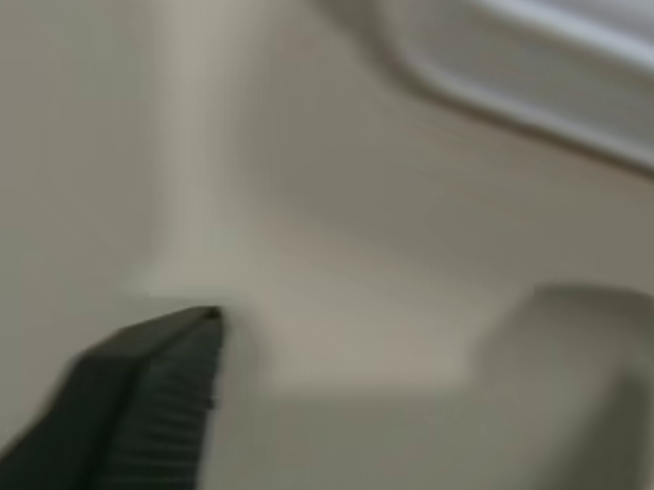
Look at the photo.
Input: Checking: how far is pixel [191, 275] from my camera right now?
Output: approx. 10.6 cm
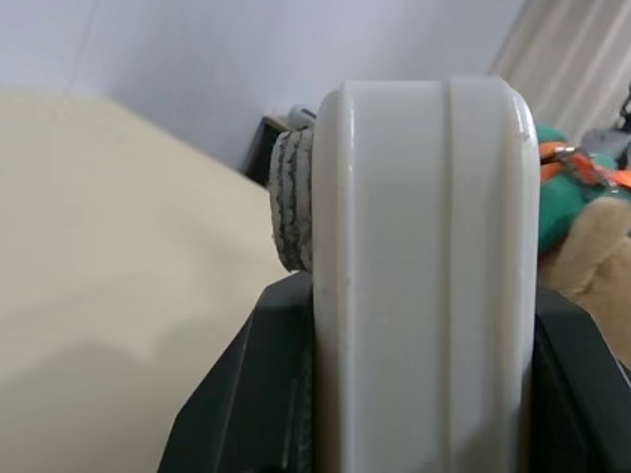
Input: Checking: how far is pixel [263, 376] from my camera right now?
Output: approx. 6.4 cm
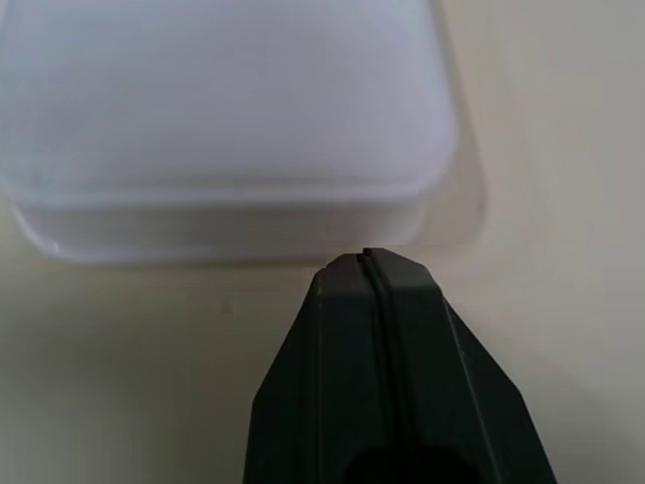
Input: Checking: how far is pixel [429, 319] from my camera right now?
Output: approx. 6.9 cm
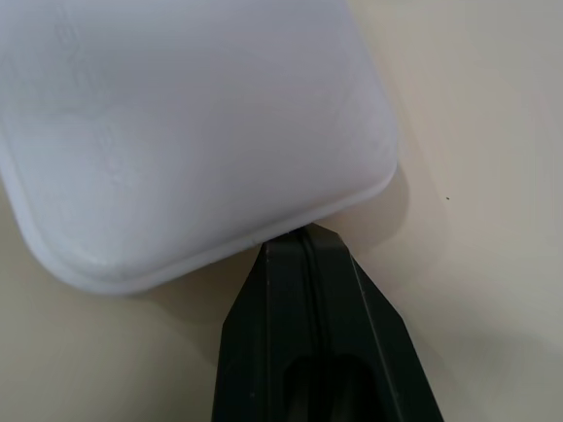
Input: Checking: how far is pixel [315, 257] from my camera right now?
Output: approx. 7.1 cm
